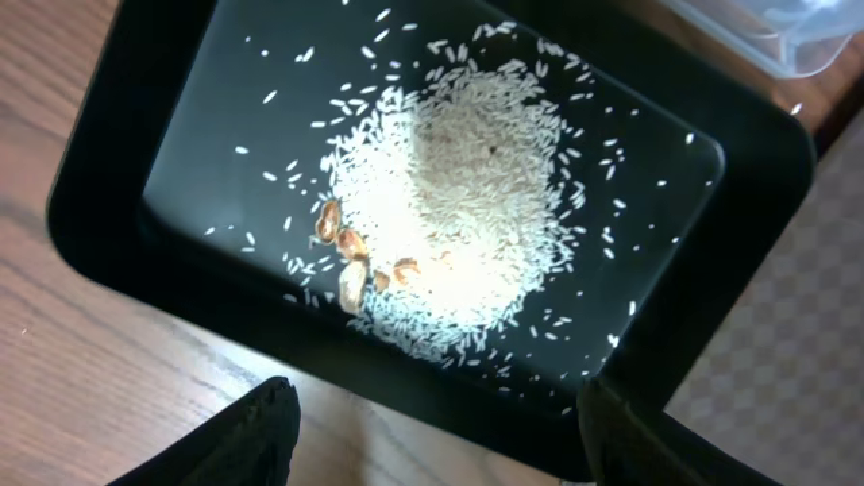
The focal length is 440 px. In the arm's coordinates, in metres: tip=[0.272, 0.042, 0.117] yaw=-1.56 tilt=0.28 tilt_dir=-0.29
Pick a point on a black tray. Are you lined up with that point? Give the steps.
Black tray: pixel (736, 176)
Spot straight below the gripper: (412, 264)
Offset right in the picture ≈ 0.158 m
Offset up in the picture ≈ 0.044 m
Picture right, in the arm's axes = (cos(yaw), sin(yaw)) = (cos(-1.56), sin(-1.56)) = (0.011, -1.000)
Picture up, in the arm's axes = (-sin(yaw), cos(yaw)) = (1.000, 0.011)
Move = offset right · picture right + offset up · picture up = 0.158 · (0.011, -1.000) + 0.044 · (1.000, 0.011) = (0.046, -0.158) m
Target = tip + move = (0.272, 0.042) + (0.046, -0.158) = (0.318, -0.116) m
Length of the move = √(0.046² + (-0.158)²) = 0.165 m
Lined up (within 0.02 m)? 0.165 ≥ 0.02, so no
